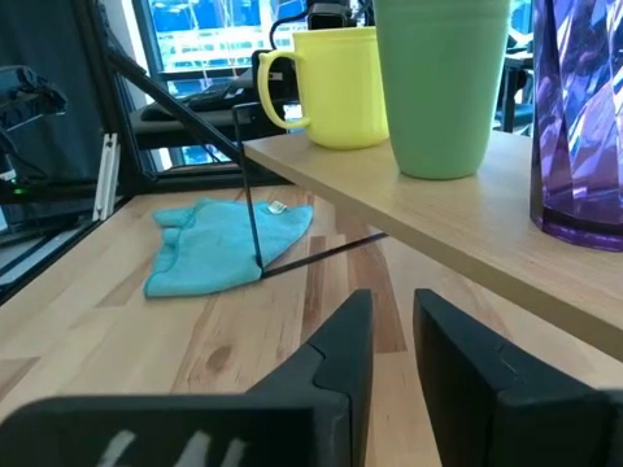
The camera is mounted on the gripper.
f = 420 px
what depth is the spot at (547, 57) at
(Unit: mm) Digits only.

146

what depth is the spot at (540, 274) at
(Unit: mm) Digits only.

153

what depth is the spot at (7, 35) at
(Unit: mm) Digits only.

2856

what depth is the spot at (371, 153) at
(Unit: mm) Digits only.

334

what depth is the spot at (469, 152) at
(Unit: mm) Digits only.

256

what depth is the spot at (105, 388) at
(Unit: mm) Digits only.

344

